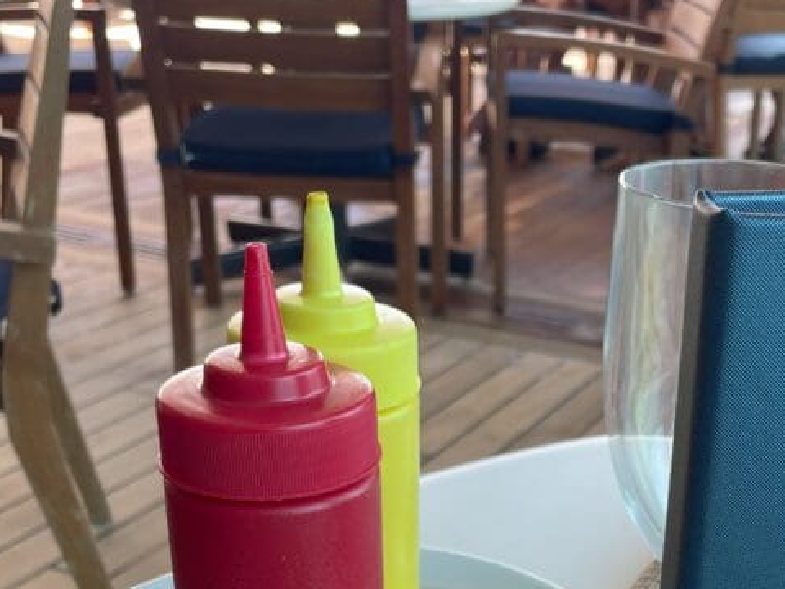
- the red bottle cap at pixel (265, 413) distance from lens (cm): 48.9
- which farther the clear drinking glass or the red squeeze bottle at pixel (275, 583): clear drinking glass
- the red bottle cap at pixel (265, 413) width (real) (cm): 5.7
- the yellow squeeze bottle at pixel (394, 404) depth (cm): 58.0
